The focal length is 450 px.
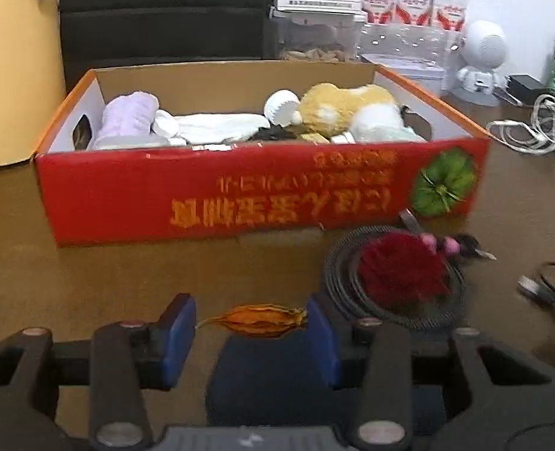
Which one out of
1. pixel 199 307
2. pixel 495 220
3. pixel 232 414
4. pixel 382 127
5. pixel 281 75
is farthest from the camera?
pixel 281 75

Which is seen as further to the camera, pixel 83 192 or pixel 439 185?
pixel 439 185

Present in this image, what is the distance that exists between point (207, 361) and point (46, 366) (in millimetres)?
138

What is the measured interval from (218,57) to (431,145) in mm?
313

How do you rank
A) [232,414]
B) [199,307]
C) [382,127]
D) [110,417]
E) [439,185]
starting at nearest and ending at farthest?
[110,417] < [232,414] < [199,307] < [439,185] < [382,127]

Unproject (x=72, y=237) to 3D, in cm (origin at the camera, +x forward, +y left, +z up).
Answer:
(27.6, 13.6, -1.0)

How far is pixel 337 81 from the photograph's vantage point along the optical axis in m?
0.482

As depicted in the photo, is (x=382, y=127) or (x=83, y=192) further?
(x=382, y=127)

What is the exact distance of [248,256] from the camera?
0.948 feet

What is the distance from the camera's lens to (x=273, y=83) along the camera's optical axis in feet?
1.539

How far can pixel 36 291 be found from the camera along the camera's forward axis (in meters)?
0.245

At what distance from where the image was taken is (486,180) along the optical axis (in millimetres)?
404

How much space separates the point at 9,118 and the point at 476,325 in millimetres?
415

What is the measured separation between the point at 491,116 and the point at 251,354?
54.4cm

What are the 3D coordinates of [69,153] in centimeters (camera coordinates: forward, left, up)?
(24.7, 12.5, 4.2)

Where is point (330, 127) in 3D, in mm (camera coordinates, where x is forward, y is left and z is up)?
(427, -52, 95)

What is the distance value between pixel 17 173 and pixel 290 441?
0.397 meters

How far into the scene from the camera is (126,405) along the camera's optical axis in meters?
0.068

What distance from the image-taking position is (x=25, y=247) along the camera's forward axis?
279 millimetres

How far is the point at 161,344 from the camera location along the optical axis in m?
0.098

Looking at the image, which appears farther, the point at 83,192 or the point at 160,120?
the point at 160,120

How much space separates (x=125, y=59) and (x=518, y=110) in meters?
0.579

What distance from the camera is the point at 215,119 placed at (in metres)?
0.457
